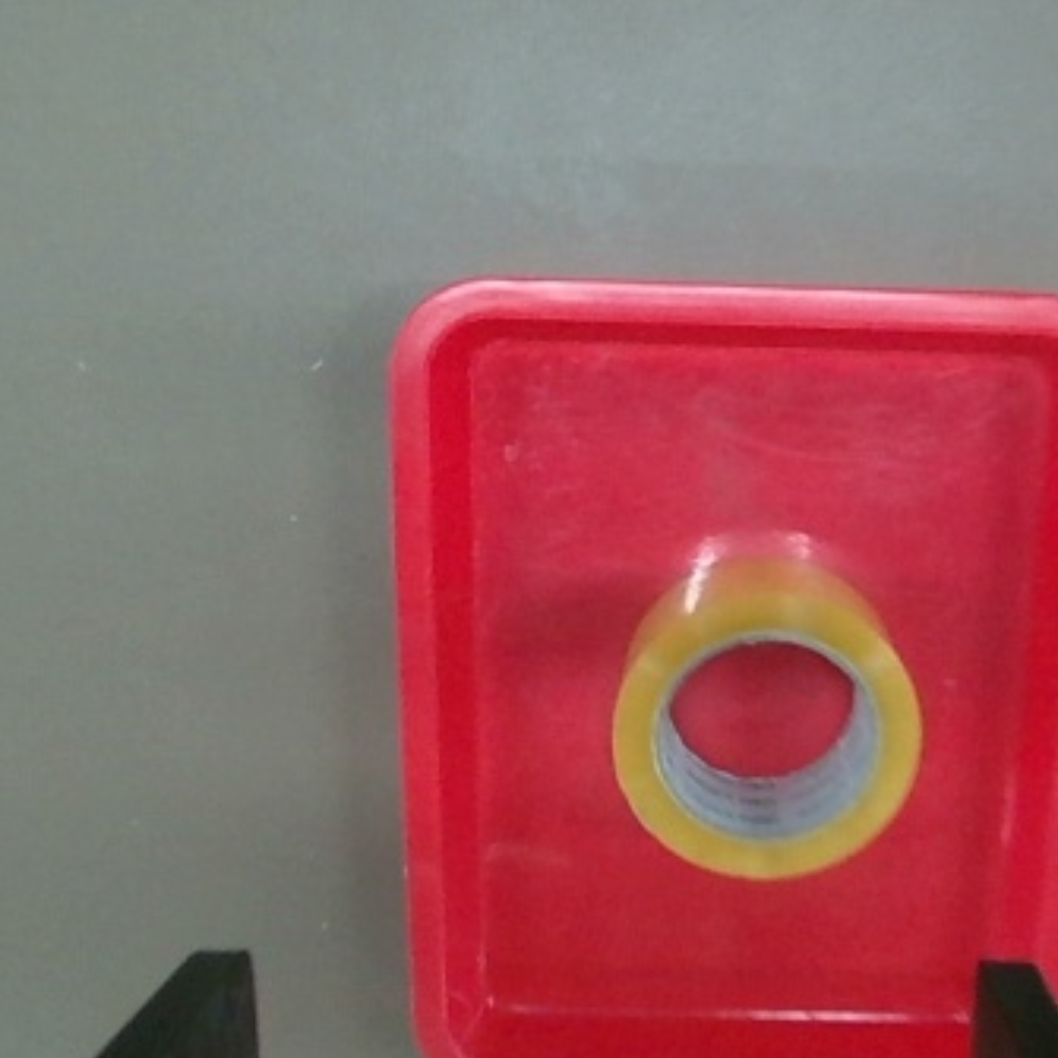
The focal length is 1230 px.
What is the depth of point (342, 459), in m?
0.47
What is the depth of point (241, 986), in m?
0.14
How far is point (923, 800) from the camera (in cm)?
50.3
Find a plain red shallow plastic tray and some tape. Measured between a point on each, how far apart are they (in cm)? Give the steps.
Plain red shallow plastic tray: at (592, 431), depth ≈ 46.4 cm
Tape: at (803, 822), depth ≈ 46.1 cm
Difference across the image ≈ 16.8 cm
Depth difference = 46.4 - 46.1 = 0.3 cm
Total distance = √(difference across the image² + depth difference²) = √(16.8² + 0.3²) = 16.8 cm
